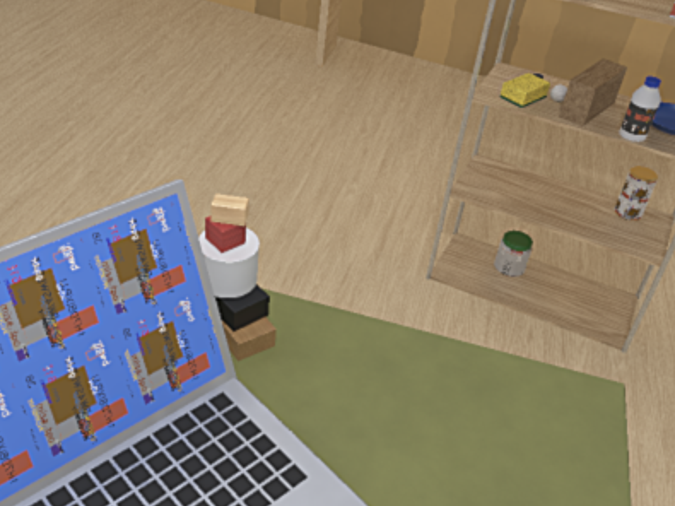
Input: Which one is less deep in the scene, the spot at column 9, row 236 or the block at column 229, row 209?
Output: block at column 229, row 209
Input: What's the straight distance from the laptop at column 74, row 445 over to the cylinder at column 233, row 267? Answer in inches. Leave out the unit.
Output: 7.9
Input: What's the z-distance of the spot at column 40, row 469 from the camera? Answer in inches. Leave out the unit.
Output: 22.8
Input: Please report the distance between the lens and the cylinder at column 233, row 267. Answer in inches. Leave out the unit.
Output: 27.3
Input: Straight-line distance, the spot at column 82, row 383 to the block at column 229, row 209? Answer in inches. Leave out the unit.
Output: 7.6
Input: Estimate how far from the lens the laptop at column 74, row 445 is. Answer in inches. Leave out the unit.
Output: 23.4
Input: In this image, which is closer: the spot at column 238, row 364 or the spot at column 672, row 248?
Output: spot at column 238, row 364
